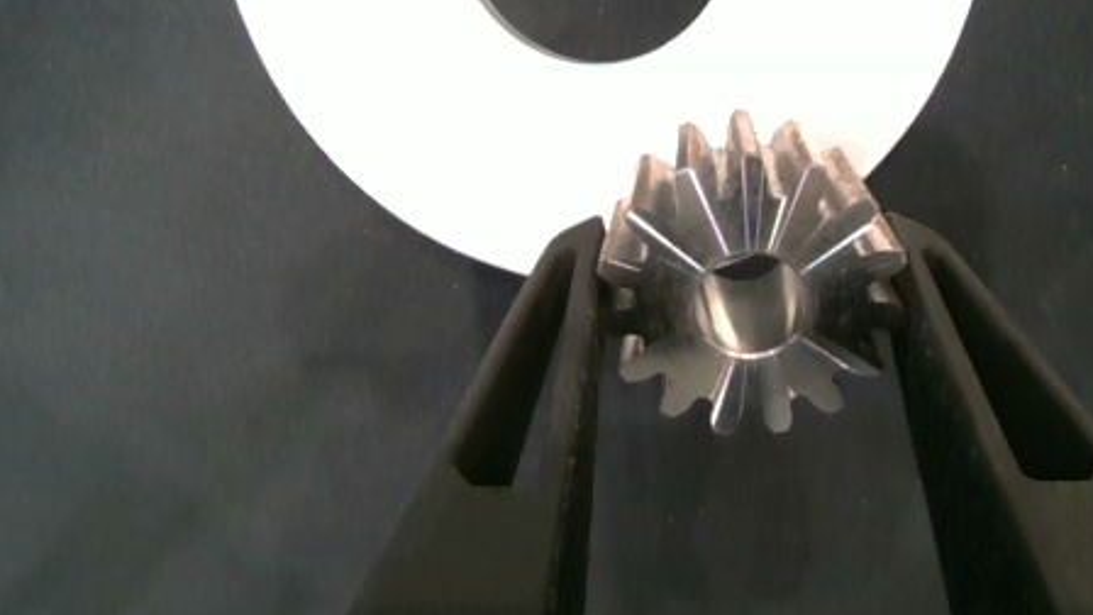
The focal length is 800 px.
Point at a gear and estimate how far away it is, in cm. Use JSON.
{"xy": [750, 250], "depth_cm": 10.5}
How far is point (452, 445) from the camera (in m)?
0.08
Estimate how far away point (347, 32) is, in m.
0.15
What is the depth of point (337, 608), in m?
0.20
